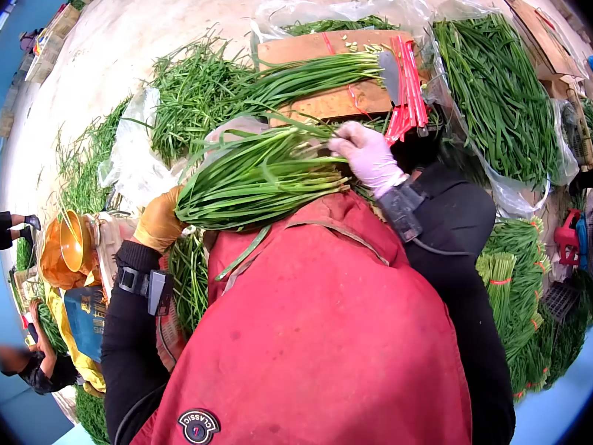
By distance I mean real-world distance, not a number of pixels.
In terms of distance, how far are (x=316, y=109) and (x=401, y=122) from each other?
228 mm

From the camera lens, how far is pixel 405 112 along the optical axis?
523 mm

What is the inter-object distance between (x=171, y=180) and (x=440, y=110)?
93.1cm

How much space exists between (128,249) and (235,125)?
308 millimetres

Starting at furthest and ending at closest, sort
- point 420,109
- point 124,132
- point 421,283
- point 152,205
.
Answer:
point 124,132
point 420,109
point 152,205
point 421,283

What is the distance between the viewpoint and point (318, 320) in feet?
0.601

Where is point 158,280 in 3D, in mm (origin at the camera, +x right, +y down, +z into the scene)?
(-194, 84, 276)

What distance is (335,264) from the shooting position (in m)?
0.228

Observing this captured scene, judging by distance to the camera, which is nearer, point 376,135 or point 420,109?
point 376,135

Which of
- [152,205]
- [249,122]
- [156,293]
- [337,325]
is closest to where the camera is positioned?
[337,325]

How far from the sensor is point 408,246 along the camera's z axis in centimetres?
30.8

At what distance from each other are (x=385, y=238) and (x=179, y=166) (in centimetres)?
71.8

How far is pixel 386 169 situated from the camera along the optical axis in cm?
29.8

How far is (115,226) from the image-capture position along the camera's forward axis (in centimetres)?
55.3

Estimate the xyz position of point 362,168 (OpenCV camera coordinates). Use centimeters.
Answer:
(9.5, -7.6, 31.1)

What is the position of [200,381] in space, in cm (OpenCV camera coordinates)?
(-7.9, 13.5, 14.6)

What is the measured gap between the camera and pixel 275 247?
273mm

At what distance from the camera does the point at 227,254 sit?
405mm

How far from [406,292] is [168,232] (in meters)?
0.327

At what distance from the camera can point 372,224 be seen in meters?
0.367

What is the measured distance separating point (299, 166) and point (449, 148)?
1.716ft

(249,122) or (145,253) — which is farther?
(249,122)

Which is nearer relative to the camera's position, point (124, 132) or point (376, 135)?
point (376, 135)
